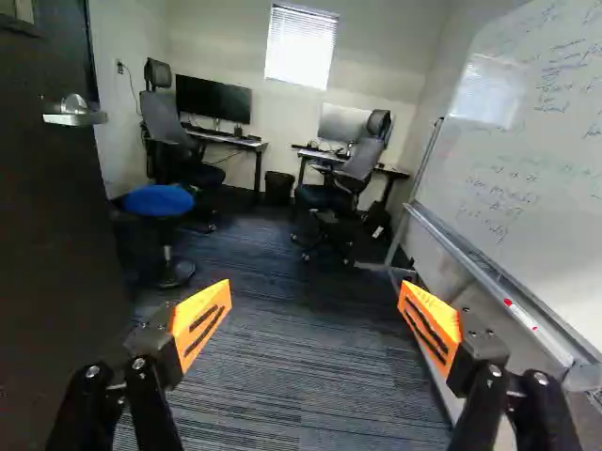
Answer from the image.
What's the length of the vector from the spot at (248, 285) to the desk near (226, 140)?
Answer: It's about 1.63 meters.
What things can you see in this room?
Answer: Desks, monitors, office chairs, a stool, a whiteboard, a door, a window
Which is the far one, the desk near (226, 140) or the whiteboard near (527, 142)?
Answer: Probably the desk.
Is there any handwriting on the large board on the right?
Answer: Yes, there is handwriting on it.
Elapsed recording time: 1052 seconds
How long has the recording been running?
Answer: 1052 seconds
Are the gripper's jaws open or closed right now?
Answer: The gripper is open.
